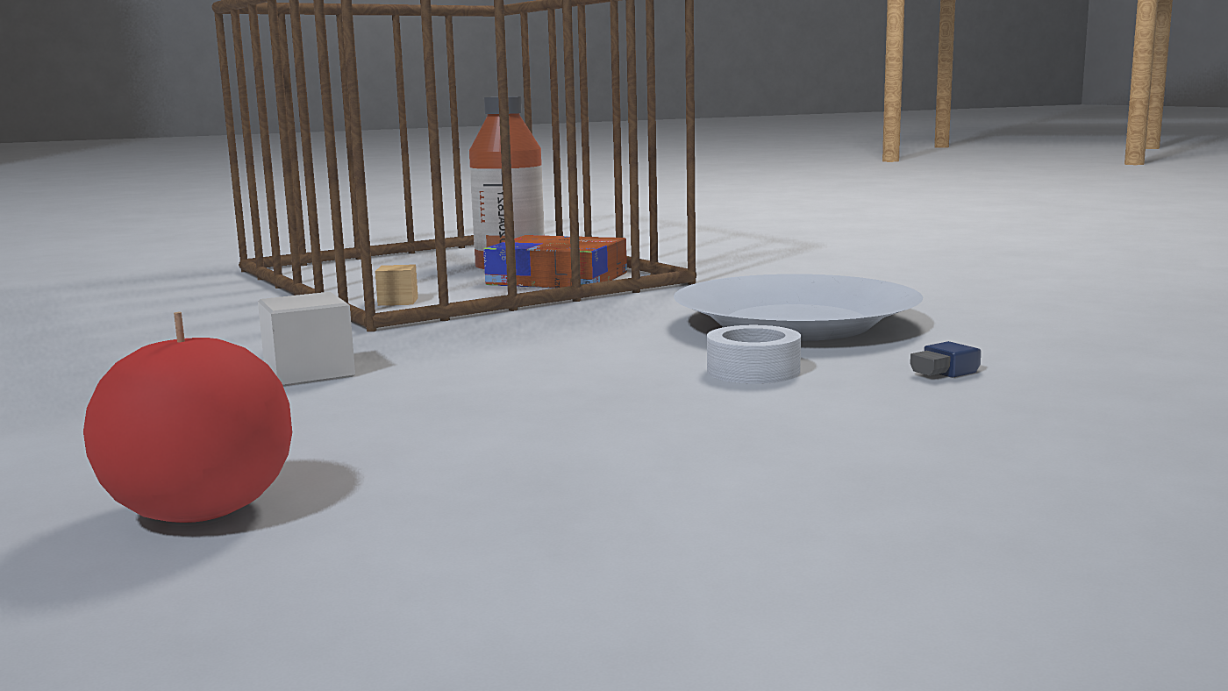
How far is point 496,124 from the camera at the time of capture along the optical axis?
0.882 m

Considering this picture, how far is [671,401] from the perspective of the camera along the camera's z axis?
520 millimetres

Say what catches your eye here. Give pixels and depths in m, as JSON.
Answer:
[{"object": "box", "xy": [554, 260], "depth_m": 0.807}, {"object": "bottle", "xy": [492, 179], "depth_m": 0.880}]

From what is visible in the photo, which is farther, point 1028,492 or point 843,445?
point 843,445

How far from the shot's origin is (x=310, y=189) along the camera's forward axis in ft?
2.437

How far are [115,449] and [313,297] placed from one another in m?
0.234

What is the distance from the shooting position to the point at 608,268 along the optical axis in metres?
0.828

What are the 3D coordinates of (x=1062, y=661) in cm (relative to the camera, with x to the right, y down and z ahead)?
(11.4, 8.0, 28.3)

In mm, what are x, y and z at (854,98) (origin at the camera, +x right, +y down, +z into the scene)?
(946, -970, 4364)

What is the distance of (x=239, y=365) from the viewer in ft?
1.239

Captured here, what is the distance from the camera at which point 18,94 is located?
3.549m

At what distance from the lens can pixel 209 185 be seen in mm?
1770

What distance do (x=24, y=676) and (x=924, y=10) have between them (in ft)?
14.852

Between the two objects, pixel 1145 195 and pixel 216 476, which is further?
pixel 1145 195

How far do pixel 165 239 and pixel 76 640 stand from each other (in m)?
0.902

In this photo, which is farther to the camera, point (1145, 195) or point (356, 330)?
point (1145, 195)

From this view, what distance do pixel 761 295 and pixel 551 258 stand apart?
0.556 feet

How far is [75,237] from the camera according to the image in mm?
1172
